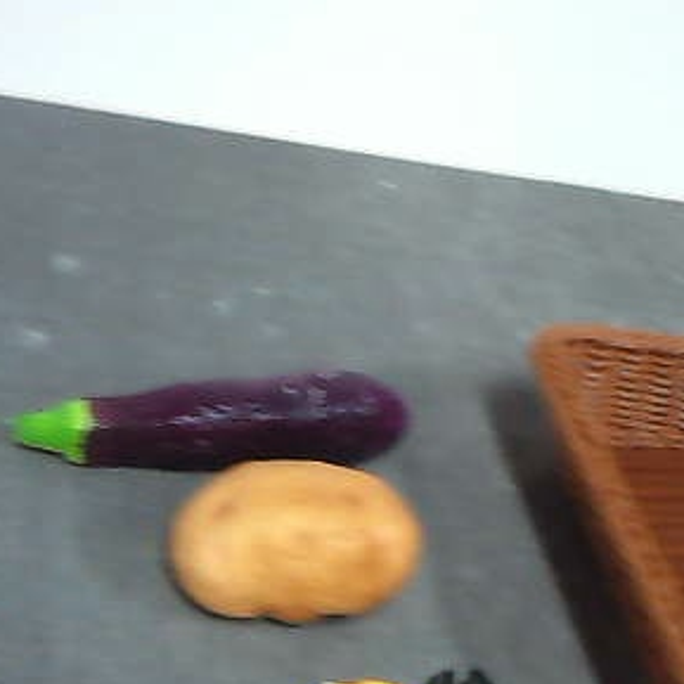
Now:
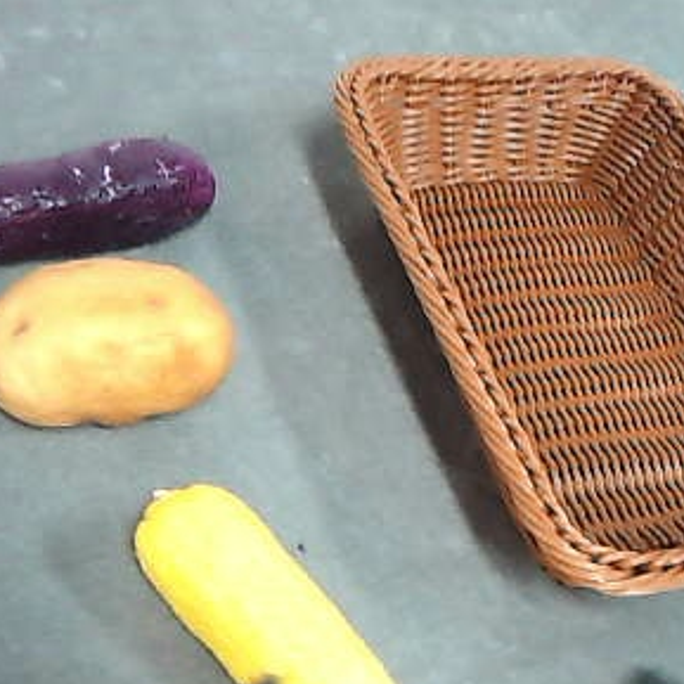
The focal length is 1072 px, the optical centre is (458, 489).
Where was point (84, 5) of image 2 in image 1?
[301, 275]
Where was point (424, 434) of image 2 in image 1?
[593, 673]
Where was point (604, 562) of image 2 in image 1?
out of view
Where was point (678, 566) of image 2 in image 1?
out of view
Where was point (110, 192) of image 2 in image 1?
[317, 412]
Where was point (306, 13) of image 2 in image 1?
[493, 299]
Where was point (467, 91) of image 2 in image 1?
[648, 361]
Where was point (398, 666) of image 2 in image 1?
out of view
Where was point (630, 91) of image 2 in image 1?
out of view
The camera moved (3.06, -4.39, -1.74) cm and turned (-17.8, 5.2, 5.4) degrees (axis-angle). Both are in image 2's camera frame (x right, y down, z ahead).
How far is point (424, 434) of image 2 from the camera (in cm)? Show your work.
Same point in image 1: (593, 673)
Lens distortion: small
Without the rotation = (593, 673) rotated by (17.8, -5.2, -5.4) degrees = (495, 328)
Disparity in y = 328 − 434 = -106 px
Pixels from centre = 328 − 489 = -161 px
Depth = (focal length × move down − pixels from centre × move ahead) ÷ disparity = (1072 × (-4.39) − (-161) × (-1.74)) ÷ (-106) = (-4706.08 − 280.14) ÷ (-106) = -4986.22 ÷ (-106) = 47.0 cm
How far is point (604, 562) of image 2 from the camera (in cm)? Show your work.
Same point in image 1: out of view, so can't triangulate
Depth by eye ≈ 37.9 cm
